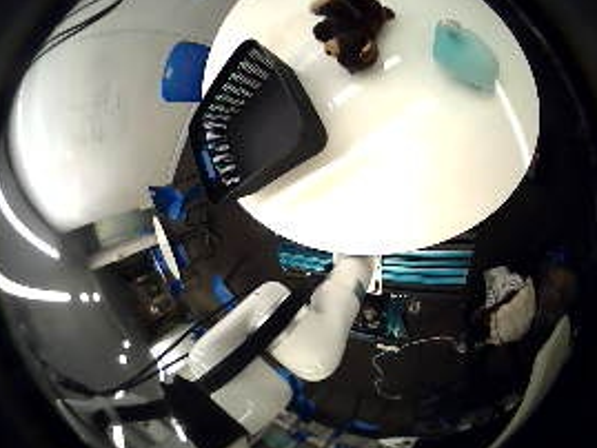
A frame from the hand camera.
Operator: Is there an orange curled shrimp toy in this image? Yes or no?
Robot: no
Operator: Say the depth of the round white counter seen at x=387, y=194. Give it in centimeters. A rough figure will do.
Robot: 30cm
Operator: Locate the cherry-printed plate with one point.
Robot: I don't see any cherry-printed plate in this image.
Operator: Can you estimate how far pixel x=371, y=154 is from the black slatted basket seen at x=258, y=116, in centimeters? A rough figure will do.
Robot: 33cm
